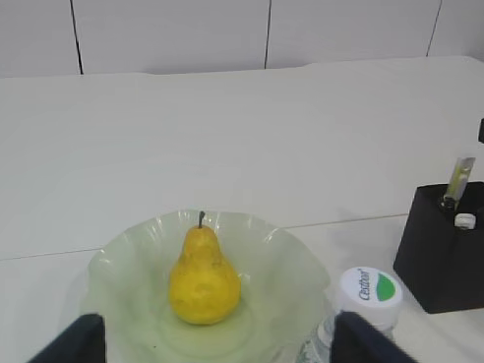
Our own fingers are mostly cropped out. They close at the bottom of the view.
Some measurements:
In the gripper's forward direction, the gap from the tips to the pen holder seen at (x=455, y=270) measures 29.4 cm.
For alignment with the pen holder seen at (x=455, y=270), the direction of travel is right.
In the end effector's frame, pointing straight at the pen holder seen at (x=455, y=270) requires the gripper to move down.
